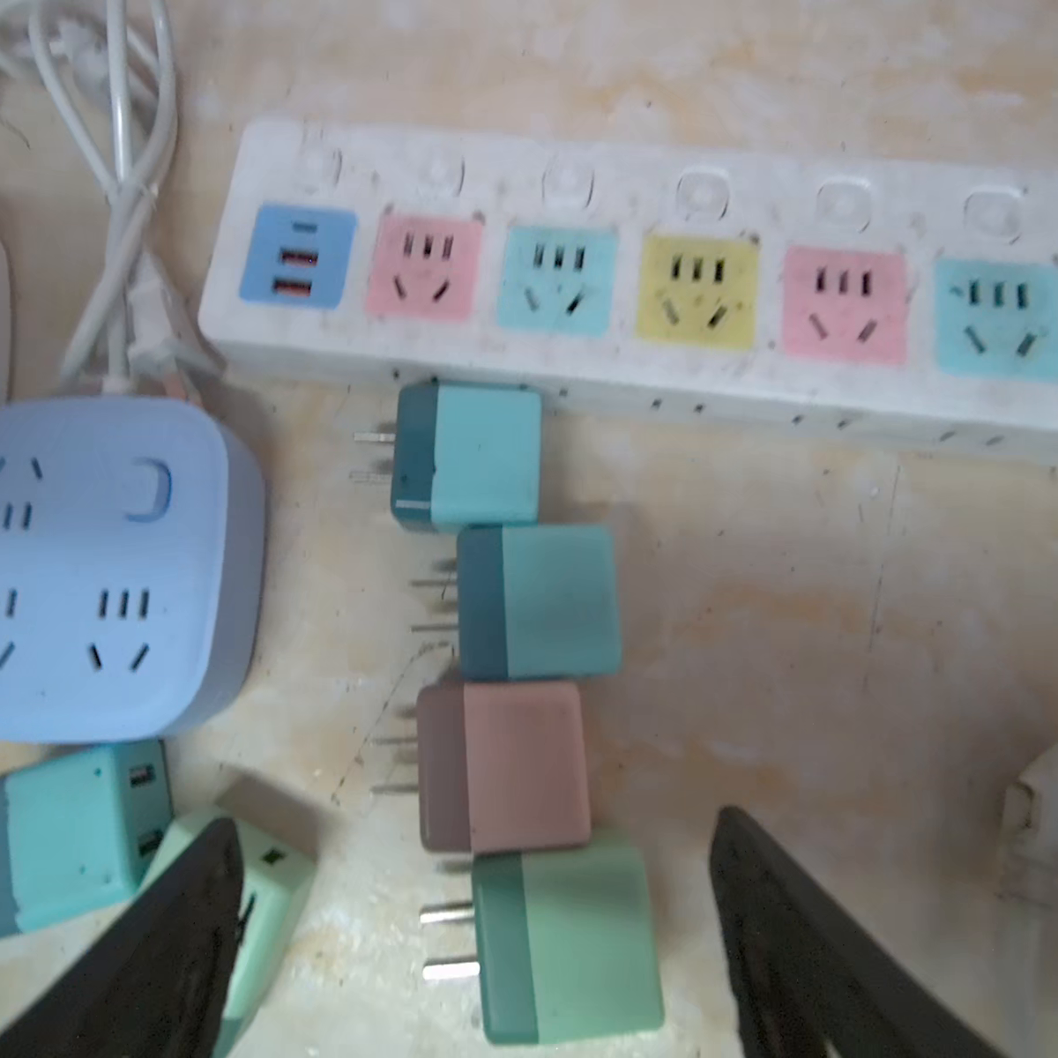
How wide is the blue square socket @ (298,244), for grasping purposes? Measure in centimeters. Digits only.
3.4

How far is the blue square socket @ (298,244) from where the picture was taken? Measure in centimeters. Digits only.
19.2

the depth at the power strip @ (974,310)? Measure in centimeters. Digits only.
16.8

